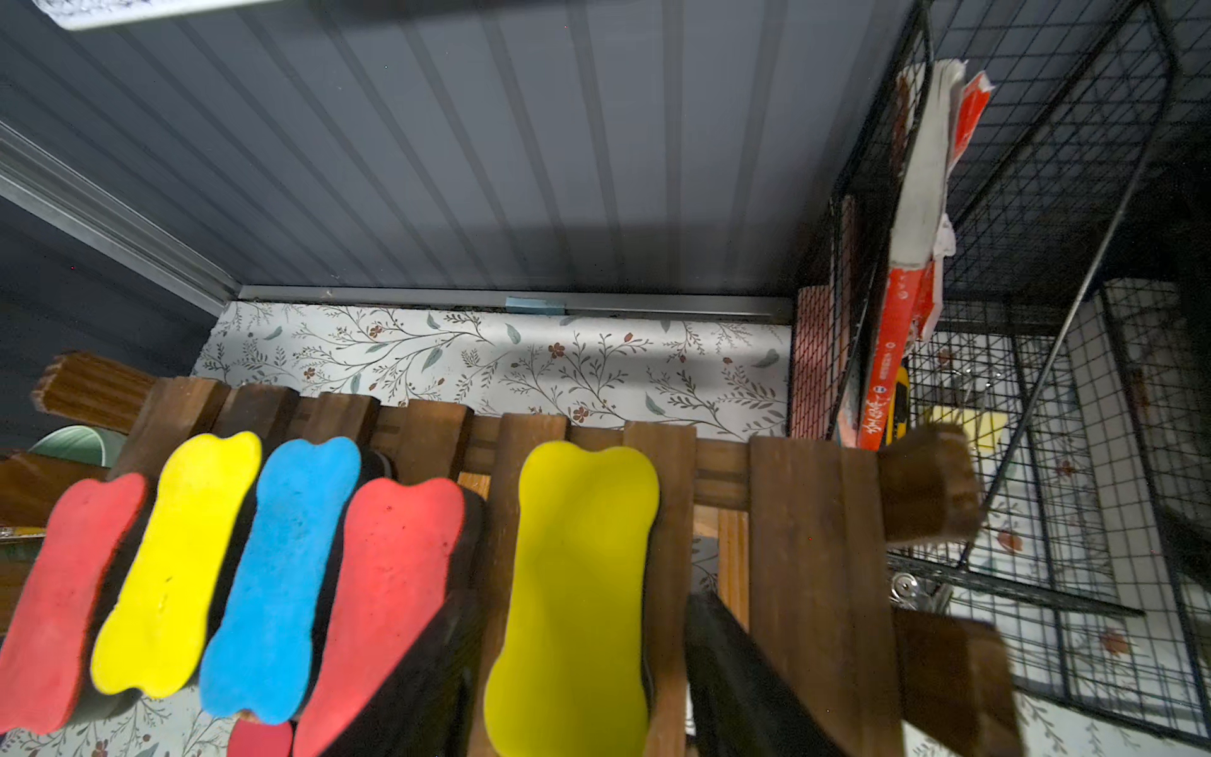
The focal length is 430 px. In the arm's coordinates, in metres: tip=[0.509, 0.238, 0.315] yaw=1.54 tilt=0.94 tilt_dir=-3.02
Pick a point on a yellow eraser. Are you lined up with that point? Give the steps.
Yellow eraser: pixel (575, 563)
Where the gripper would land if lowered vertically: (593, 612)
Error right in the picture ≈ -0.005 m
Error up in the picture ≈ 0.010 m
Picture right, in the arm's axes = (cos(yaw), sin(yaw)) = (cos(1.54), sin(1.54)) = (0.031, 1.000)
Picture up, in the arm's axes = (-sin(yaw), cos(yaw)) = (-1.000, 0.031)
Move = error right × picture right + error up × picture up = -0.005 × (0.031, 1.000) + 0.010 × (-1.000, 0.031) = (-0.010, -0.005) m
Goal = tip + move = (0.509, 0.238) + (-0.010, -0.005) = (0.499, 0.233) m
Length of the move = √((-0.010)² + (-0.005)²) = 0.011 m
Lined up (within 0.02 m)? 0.011 < 0.02, so yes
